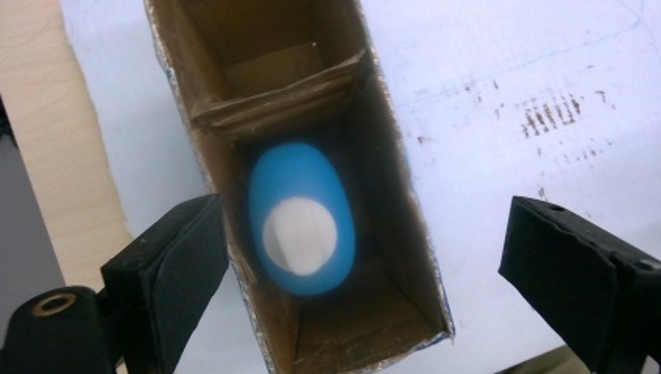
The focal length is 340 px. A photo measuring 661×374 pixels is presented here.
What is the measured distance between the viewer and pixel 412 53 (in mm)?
354

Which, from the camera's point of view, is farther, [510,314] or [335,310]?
[510,314]

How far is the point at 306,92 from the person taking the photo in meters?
0.207

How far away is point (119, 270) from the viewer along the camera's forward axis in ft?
0.197

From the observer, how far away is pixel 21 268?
915mm

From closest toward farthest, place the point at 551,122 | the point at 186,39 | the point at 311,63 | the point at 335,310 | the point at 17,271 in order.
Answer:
1. the point at 186,39
2. the point at 335,310
3. the point at 311,63
4. the point at 551,122
5. the point at 17,271

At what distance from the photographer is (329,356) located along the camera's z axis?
0.663ft

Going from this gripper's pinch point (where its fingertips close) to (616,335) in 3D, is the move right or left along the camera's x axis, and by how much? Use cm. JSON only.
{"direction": "right", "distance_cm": 4.4}

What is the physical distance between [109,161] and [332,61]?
24.4 centimetres

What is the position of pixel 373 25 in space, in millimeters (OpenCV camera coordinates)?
(44, -169, 351)

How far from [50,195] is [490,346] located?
0.478m

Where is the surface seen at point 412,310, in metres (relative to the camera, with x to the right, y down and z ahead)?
(0.054, 0.082, 0.224)

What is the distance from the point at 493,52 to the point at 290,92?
0.271 m

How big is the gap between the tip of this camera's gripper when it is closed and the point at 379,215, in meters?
0.169

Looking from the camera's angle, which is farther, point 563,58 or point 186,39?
point 563,58

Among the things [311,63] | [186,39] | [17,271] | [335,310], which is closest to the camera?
[186,39]

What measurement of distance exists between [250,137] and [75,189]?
216mm

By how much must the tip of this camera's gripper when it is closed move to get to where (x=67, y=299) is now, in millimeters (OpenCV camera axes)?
(-57, 13, -54)

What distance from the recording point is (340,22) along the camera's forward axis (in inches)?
8.28

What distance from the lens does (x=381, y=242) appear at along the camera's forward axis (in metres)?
0.314

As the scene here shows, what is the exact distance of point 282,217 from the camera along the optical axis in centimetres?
15.8

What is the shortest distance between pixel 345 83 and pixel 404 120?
155 millimetres

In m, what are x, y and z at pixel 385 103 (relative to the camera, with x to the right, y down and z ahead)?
(0.029, -0.044, 0.178)

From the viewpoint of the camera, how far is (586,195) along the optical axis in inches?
14.41

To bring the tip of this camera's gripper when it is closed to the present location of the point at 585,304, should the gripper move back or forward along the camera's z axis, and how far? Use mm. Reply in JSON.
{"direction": "back", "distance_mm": 44}

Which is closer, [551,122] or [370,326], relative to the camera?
[370,326]

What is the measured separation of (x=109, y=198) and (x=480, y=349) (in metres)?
0.413
